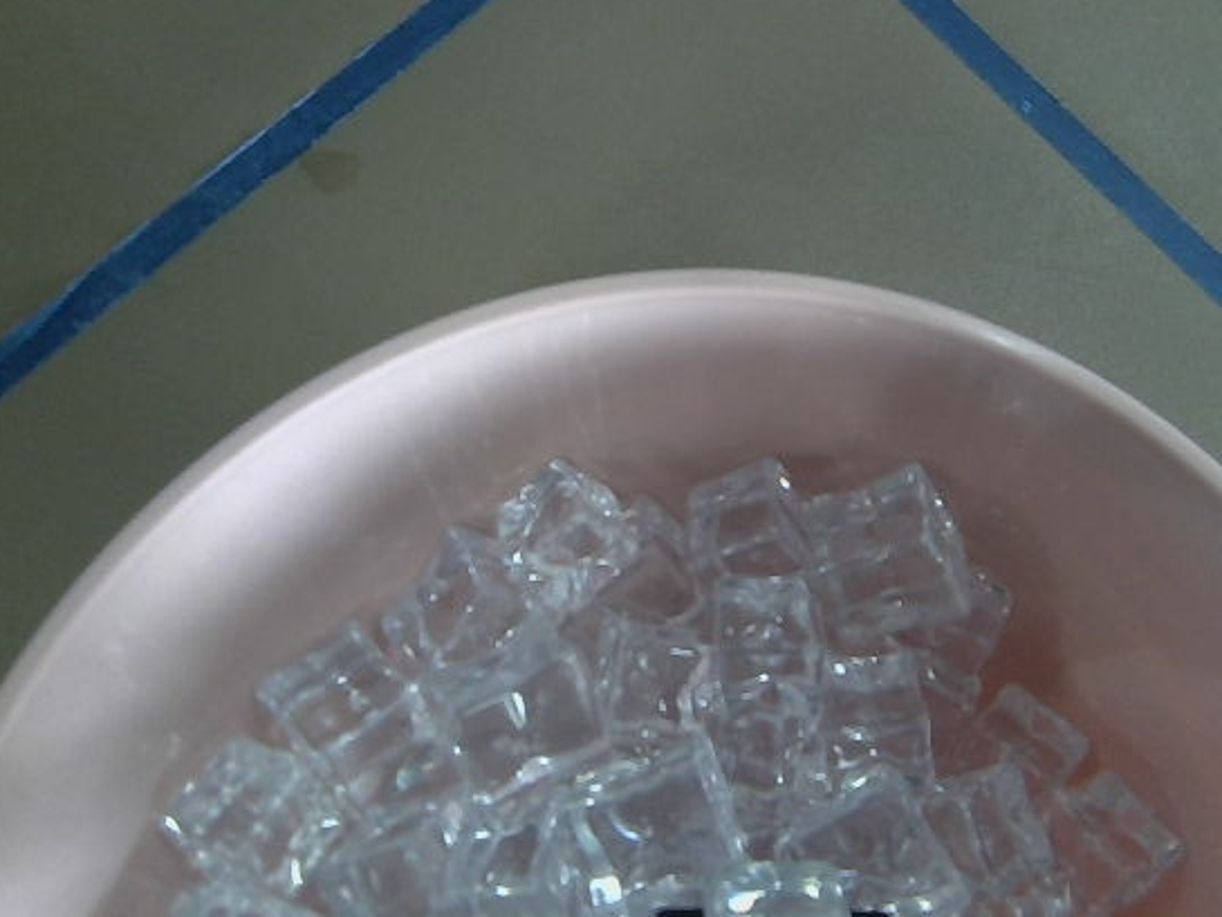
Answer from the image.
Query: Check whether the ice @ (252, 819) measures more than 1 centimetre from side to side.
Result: yes
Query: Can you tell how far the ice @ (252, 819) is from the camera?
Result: approx. 17.3 centimetres
